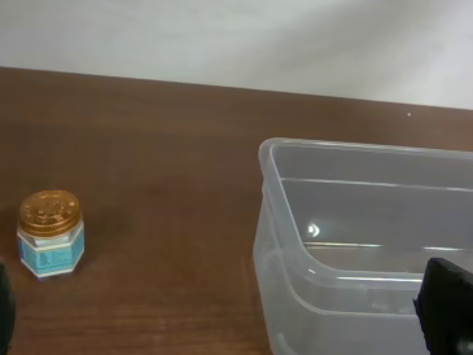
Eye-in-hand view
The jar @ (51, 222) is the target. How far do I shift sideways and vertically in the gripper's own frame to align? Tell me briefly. Move the gripper 11.1 centimetres left and 10.1 centimetres down.
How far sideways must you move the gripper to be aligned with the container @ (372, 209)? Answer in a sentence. Compared with the fingertips, the container @ (372, 209) sits off to the side by 12.7 centimetres right.
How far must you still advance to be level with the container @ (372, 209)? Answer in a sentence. Ignoring sideways offset, the container @ (372, 209) is ahead of the fingertips along the approach axis by 21.7 centimetres.
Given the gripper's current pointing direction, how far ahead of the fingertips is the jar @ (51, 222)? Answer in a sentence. The forward distance from the fingertips along the approach axis to the jar @ (51, 222) is 15.1 centimetres.
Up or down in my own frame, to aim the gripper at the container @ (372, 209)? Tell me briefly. Move down.
